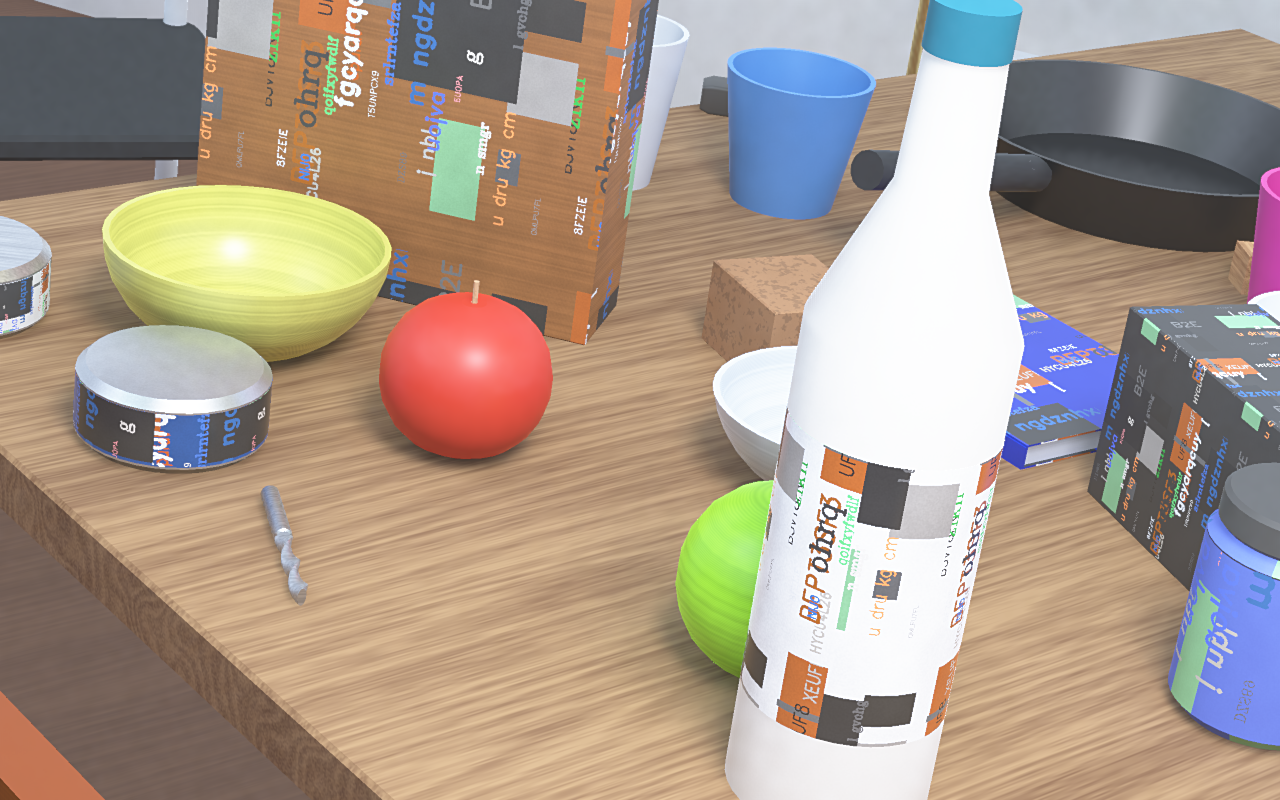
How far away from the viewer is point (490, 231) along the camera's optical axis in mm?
1285

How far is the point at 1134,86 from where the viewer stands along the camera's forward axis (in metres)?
1.704

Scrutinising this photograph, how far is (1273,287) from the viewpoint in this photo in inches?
52.24

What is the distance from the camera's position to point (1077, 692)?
41.33 inches

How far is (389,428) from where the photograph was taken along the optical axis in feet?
3.881

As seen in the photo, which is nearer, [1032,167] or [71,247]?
[71,247]

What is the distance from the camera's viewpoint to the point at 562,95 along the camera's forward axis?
4.091 feet

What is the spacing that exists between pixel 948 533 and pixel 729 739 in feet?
0.435

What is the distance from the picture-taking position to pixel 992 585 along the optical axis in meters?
1.123

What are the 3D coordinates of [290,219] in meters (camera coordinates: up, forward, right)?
(0.090, 1.291, -0.174)

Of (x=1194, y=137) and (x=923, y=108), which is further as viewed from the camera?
(x=1194, y=137)

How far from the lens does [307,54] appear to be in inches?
50.20

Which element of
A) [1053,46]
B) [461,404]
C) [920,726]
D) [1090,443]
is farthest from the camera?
[1053,46]

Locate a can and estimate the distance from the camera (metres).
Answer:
(172, 399), 1.101 metres

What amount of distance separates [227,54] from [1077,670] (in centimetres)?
52.5

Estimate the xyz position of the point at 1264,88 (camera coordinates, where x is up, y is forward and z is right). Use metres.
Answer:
(0.223, 1.863, 0.448)

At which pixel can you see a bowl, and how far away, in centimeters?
[247, 260], 129.0 centimeters

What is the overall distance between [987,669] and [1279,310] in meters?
0.315

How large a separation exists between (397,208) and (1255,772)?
517mm
